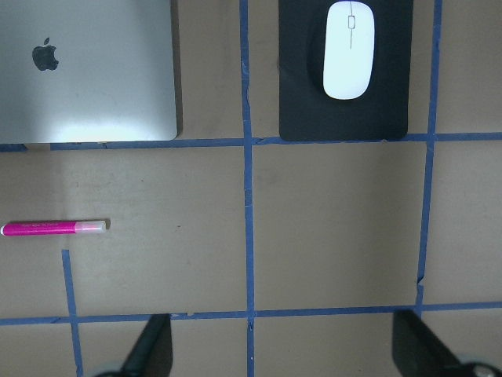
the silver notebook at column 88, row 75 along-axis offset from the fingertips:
296 millimeters
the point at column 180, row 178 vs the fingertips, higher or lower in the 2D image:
Higher
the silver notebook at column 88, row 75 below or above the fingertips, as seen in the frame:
Above
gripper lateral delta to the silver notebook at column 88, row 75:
Left 212 millimeters
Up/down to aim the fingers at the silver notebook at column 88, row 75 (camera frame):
Up
